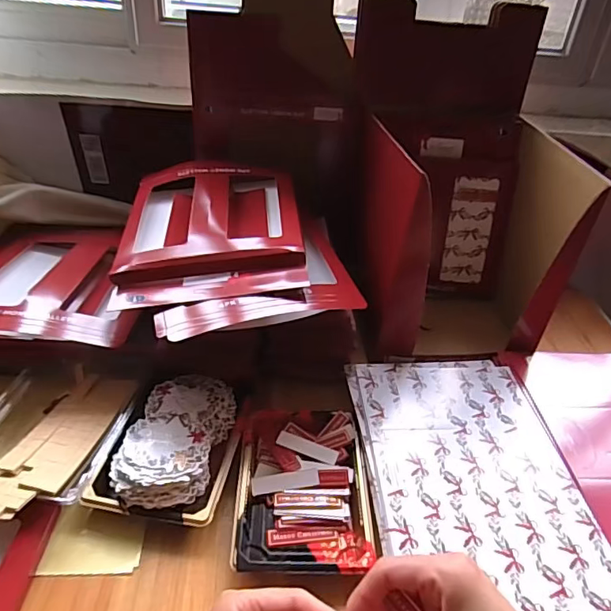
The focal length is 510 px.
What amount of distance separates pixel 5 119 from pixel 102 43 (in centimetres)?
16.9

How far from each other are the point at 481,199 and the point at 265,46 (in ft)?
1.124

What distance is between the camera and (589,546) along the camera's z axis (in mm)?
405

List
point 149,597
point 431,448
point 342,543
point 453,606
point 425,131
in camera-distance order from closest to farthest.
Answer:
point 453,606 → point 149,597 → point 342,543 → point 431,448 → point 425,131

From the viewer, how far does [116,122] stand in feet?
2.324

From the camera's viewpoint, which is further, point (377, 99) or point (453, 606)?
point (377, 99)

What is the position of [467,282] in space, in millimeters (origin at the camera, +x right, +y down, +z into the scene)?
(231, -33, 724)

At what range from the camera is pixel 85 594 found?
1.277 feet

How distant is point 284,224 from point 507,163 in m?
0.335

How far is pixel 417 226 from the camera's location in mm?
498

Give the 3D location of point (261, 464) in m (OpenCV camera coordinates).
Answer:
(-0.041, 0.149, 0.481)

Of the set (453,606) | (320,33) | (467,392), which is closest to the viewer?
(453,606)

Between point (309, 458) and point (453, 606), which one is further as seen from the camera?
point (309, 458)

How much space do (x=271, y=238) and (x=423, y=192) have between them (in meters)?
0.162

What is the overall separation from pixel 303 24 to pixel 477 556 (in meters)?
0.581

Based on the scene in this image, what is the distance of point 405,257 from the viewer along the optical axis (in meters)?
0.520

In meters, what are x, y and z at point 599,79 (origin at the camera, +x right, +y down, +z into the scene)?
(0.438, -0.337, 0.750)

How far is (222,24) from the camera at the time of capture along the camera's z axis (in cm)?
60.5

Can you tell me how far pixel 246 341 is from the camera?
0.545 m

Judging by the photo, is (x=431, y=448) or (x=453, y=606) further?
(x=431, y=448)

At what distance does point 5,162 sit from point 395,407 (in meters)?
0.621

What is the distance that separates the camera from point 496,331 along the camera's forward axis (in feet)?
2.333

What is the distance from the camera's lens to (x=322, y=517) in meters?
0.444
